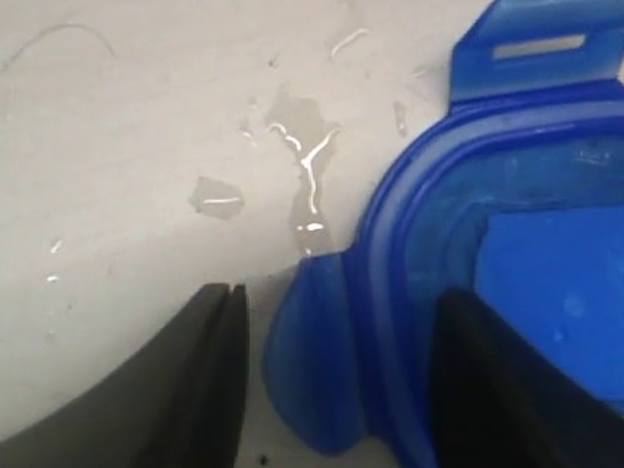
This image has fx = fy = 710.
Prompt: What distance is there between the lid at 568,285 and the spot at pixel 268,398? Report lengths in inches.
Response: About 2.4 in, straight-line.

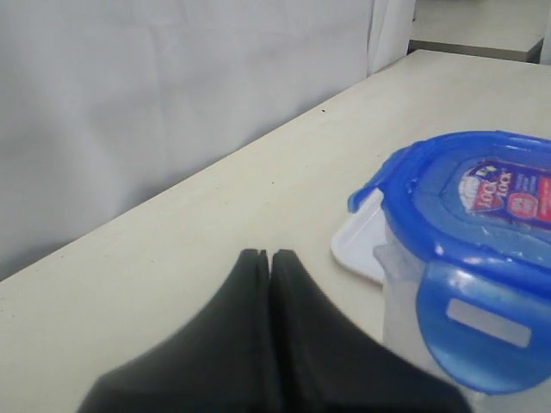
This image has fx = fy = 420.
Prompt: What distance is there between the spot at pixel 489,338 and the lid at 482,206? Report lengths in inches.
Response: About 1.6 in, straight-line.

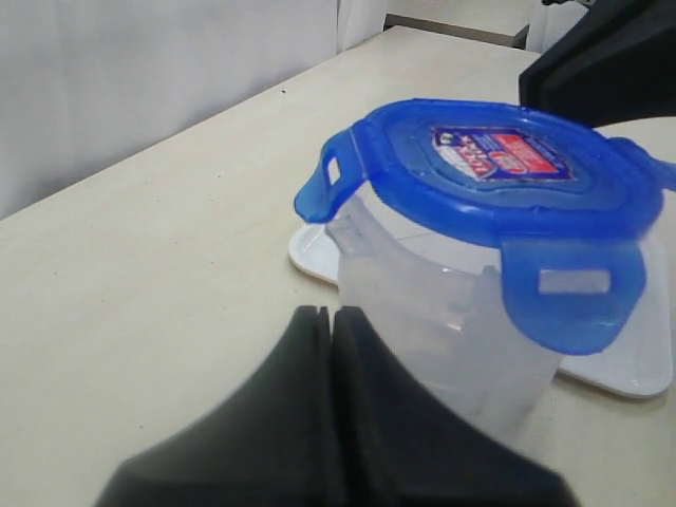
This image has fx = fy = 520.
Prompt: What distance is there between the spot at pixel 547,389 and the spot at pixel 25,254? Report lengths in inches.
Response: About 13.9 in, straight-line.

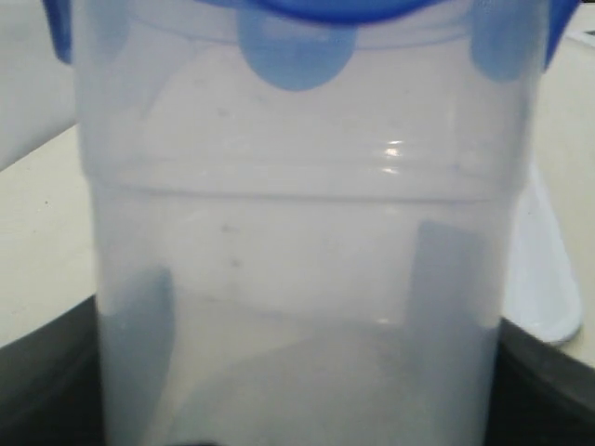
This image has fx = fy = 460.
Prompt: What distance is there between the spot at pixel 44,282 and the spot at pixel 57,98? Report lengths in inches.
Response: About 11.4 in, straight-line.

